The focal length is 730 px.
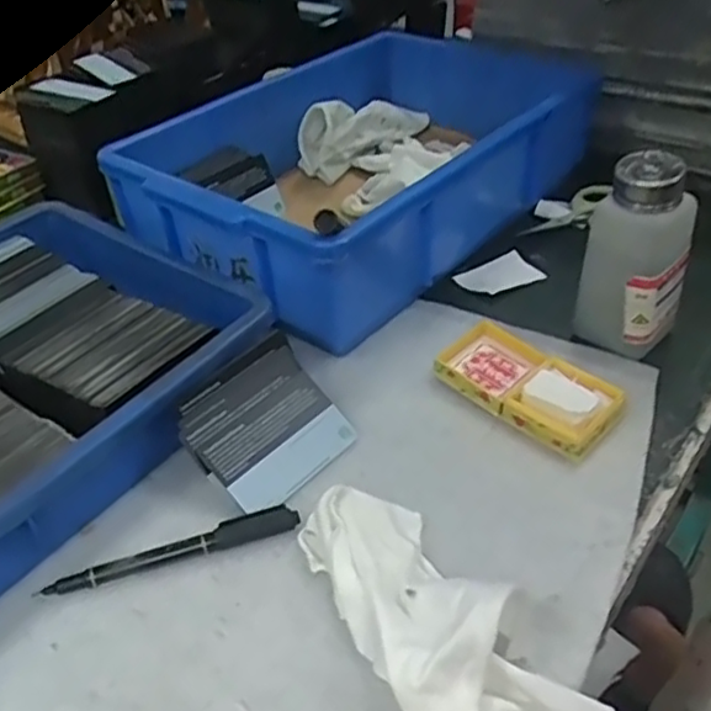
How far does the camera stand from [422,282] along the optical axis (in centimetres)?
52.9

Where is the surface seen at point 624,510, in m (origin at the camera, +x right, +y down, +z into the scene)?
(0.143, 0.083, 0.390)

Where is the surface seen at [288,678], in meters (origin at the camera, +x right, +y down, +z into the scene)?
(-0.030, 0.147, 0.334)

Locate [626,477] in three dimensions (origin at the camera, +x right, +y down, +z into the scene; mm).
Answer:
(150, 68, 405)

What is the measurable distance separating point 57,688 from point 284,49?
62.9 centimetres

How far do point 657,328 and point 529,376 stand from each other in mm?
86

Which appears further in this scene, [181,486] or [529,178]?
[529,178]

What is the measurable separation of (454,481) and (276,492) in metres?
0.100

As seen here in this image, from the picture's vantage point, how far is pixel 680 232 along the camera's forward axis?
1.445 feet

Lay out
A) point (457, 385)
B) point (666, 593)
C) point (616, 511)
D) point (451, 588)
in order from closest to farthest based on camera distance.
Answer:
point (451, 588) < point (616, 511) < point (457, 385) < point (666, 593)

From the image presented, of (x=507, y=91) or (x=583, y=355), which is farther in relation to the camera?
(x=507, y=91)

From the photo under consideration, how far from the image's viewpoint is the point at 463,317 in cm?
52.5

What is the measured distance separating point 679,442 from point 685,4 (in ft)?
1.096

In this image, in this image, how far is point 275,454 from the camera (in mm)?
418

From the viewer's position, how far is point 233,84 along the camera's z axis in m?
0.729

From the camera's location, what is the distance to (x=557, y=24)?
1.983ft

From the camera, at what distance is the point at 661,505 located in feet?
1.309

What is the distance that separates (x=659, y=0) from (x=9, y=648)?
0.610m

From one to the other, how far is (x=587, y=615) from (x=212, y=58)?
0.594 metres

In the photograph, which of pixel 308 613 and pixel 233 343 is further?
pixel 233 343

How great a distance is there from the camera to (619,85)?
2.097 feet

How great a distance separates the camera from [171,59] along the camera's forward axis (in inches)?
26.35

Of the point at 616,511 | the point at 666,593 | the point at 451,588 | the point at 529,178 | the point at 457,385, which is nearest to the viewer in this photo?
the point at 451,588
